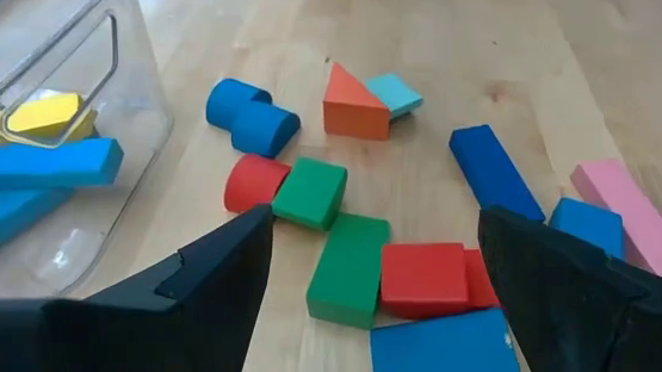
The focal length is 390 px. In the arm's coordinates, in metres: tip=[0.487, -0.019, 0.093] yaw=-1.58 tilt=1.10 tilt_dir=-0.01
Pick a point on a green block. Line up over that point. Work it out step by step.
Green block: pixel (348, 267)
Spot straight below the gripper: (360, 335)
Error right in the image ≈ -0.005 m
Error up in the image ≈ 0.026 m
Image right, in the arm's axes = (cos(yaw), sin(yaw)) = (cos(-1.58), sin(-1.58)) = (-0.009, -1.000)
Image up, in the arm's axes = (-sin(yaw), cos(yaw)) = (1.000, -0.009)
Move = error right × image right + error up × image up = -0.005 × (-0.009, -1.000) + 0.026 × (1.000, -0.009) = (0.026, 0.005) m
Target = tip + move = (0.487, -0.019) + (0.026, 0.005) = (0.513, -0.014) m
Distance to move = √(0.026² + 0.005²) = 0.026 m
Lined up already (within 0.02 m)? 0.026 ≥ 0.02, so no
